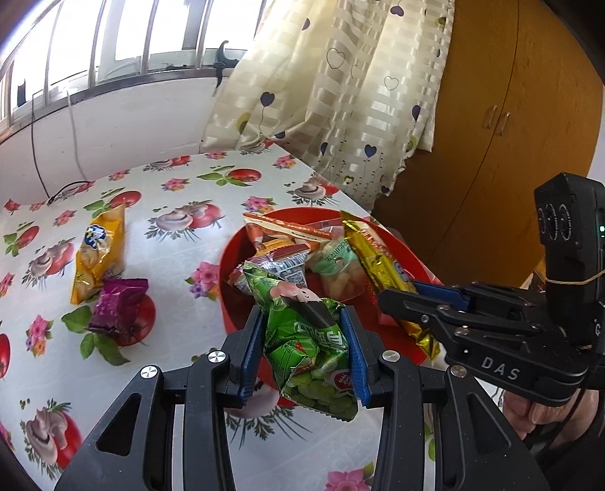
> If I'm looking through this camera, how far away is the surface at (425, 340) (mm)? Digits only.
133
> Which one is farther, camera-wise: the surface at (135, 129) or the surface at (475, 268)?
surface at (475, 268)
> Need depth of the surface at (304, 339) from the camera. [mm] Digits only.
93
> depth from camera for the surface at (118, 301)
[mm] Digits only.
158
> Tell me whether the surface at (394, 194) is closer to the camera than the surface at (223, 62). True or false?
false
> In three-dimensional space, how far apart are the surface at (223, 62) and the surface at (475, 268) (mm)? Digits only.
1110
